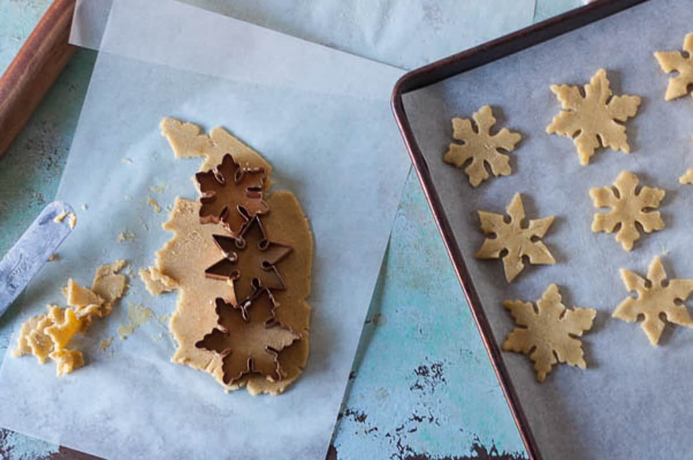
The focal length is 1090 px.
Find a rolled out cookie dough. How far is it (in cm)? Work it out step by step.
Position in the image: (205, 253)
Edges: (197, 127), (257, 393)
Span in the image = sqrt((257 - 197)^2 + (393 - 127)^2) = 273 px
Real span: about 24.2 cm
Distance from the camera = focal length * real span / span in the image = 1090 * 24.2 / 273 = 96.6 cm
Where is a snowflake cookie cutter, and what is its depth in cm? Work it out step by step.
Position in the image: (249, 339)
Edges: (197, 347), (286, 326)
Span in the image = sqrt((286 - 197)^2 + (347 - 326)^2) = 91 px
Real span: about 7.9 cm
Distance from the camera = focal length * real span / span in the image = 1090 * 7.9 / 91 = 94.6 cm
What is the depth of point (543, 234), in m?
0.927
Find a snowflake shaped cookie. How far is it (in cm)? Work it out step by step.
Position in the image: (593, 116)
Edges: (561, 108), (625, 127)
Span in the image = sqrt((625 - 561)^2 + (127 - 108)^2) = 67 px
Real span: about 5.7 cm
Distance from the camera = focal length * real span / span in the image = 1090 * 5.7 / 67 = 92.7 cm
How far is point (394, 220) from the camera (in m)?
0.970
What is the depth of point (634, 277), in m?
0.923
